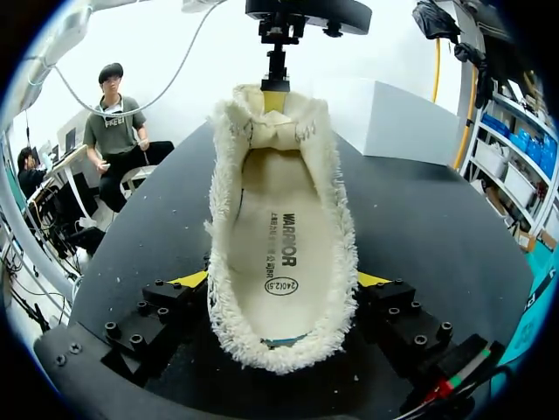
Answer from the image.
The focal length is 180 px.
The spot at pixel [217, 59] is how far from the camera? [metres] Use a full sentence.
From the viewpoint of this photo, the spot at pixel [217, 59] is 1.041 m away.

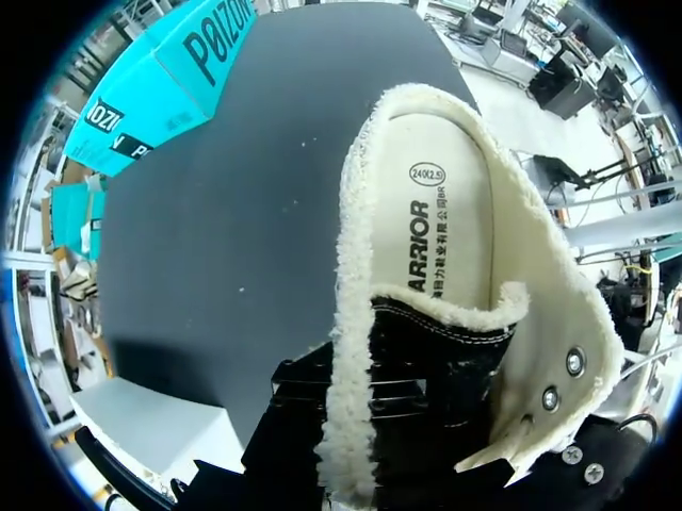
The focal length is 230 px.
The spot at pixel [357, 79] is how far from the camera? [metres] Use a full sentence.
From the viewpoint of this photo, the spot at pixel [357, 79] is 0.230 m away.

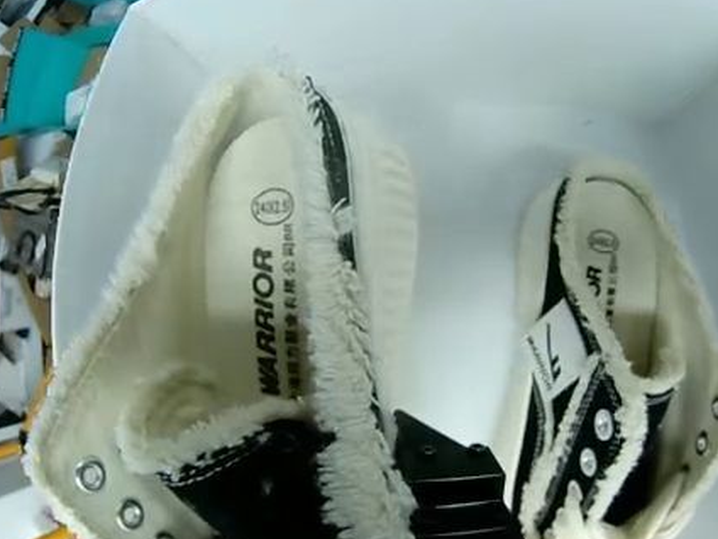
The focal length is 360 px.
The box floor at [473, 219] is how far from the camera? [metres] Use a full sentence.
From the viewpoint of this photo, the box floor at [473, 219] is 0.198 m away.

